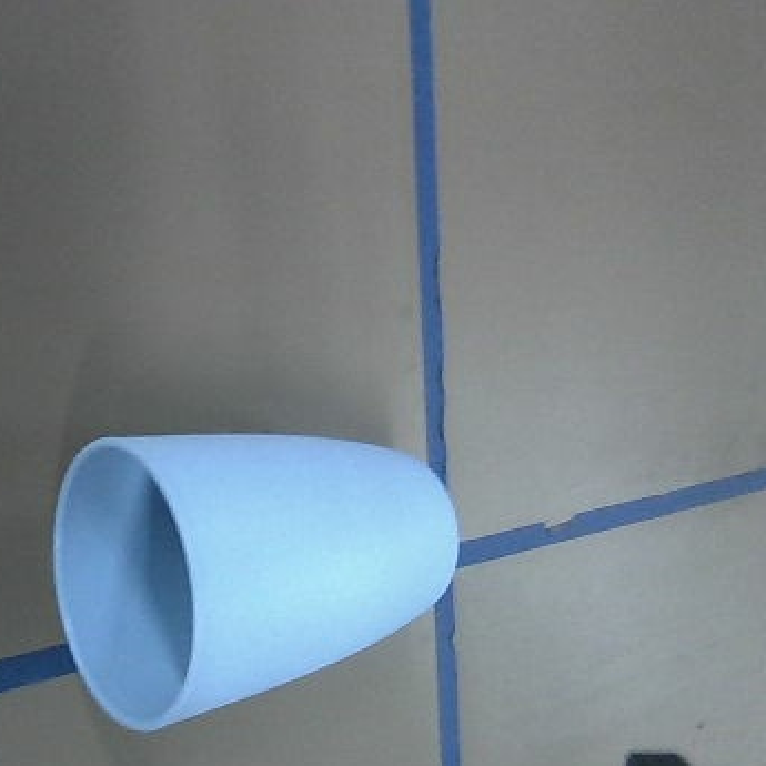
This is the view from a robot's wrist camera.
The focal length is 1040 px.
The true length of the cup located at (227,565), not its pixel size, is 4.6 in.
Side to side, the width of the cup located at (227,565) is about 2.7 in.
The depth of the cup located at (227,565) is 10.0 in.
